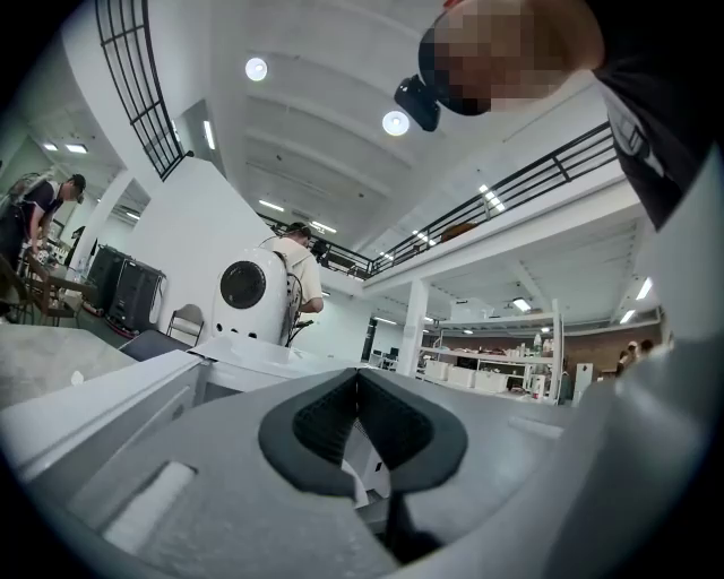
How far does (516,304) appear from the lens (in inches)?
103.64

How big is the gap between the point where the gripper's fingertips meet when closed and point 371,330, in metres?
5.724

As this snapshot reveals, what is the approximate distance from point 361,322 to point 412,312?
9.502 feet

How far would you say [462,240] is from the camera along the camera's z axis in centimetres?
218.1

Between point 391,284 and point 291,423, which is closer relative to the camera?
point 291,423

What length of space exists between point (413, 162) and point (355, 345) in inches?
221.48

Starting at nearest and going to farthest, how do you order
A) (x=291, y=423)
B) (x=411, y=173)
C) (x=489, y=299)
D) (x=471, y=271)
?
1. (x=291, y=423)
2. (x=471, y=271)
3. (x=489, y=299)
4. (x=411, y=173)

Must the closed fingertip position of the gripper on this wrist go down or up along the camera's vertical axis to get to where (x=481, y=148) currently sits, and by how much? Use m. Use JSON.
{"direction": "up", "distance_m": 3.034}

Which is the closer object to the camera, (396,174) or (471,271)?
(471,271)

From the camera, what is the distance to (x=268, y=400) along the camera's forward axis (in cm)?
6.4

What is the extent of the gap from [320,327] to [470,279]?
13.516 ft

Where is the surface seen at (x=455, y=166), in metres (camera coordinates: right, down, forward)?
(2.135, -2.747, 3.099)

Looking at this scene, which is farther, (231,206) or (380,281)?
(380,281)

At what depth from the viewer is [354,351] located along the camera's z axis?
5.300m

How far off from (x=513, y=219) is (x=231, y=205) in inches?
168.36

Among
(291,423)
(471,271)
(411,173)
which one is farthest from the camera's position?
(411,173)

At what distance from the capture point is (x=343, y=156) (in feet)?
13.204

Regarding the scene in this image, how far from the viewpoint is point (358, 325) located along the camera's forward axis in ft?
17.938

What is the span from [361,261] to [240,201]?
11.651 feet

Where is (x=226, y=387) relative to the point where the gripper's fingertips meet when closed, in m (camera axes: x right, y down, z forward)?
(-0.176, 0.072, 0.054)

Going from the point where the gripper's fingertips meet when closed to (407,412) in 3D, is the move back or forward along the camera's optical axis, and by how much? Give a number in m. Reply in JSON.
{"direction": "back", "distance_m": 0.046}

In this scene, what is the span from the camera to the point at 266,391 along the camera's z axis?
0.235ft

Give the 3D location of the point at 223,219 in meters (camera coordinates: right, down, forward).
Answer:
(-2.391, -1.188, 2.391)

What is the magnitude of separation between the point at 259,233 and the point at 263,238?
0.354 feet

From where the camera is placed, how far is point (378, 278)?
416.5cm

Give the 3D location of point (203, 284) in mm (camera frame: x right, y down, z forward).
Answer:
(-2497, -56, 2142)

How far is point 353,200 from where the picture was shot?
5.359 meters
